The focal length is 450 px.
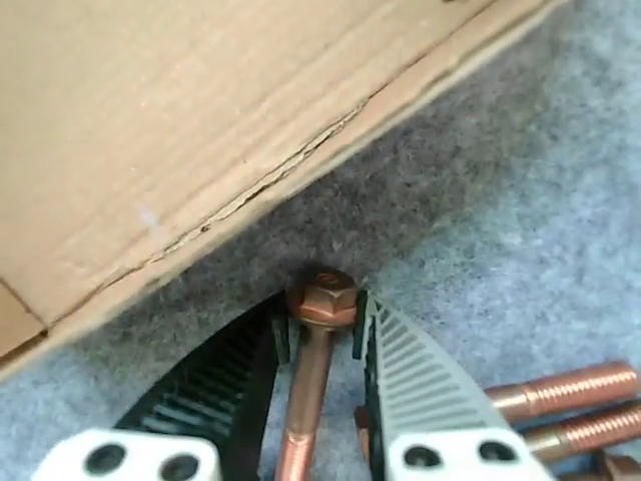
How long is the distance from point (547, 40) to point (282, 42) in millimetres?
60

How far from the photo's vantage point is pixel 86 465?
0.229 ft

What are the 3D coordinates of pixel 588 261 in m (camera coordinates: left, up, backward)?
(-0.067, -0.005, -0.114)

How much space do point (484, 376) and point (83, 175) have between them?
119 millimetres

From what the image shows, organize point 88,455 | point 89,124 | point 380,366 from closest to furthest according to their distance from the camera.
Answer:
point 88,455, point 380,366, point 89,124

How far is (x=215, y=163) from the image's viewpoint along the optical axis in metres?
0.11

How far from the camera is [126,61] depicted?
0.11m

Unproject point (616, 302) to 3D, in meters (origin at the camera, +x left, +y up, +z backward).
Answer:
(-0.076, -0.016, -0.116)

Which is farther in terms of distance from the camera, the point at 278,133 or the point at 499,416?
the point at 278,133

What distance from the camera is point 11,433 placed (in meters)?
0.14

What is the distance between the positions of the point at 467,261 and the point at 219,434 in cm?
7.3

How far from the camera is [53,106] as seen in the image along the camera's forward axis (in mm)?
113

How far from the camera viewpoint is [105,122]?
11.3 centimetres

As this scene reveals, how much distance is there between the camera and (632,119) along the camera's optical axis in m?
0.10

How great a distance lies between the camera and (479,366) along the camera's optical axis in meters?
0.12

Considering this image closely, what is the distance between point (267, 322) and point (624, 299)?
91mm

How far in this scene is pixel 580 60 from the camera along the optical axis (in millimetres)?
103

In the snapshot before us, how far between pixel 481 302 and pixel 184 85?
93 millimetres

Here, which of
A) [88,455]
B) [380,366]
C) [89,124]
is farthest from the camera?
[89,124]

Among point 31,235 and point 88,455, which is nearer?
point 88,455

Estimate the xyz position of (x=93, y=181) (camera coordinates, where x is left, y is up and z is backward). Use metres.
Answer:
(0.059, 0.015, -0.117)

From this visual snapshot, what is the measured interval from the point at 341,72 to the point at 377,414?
74 mm
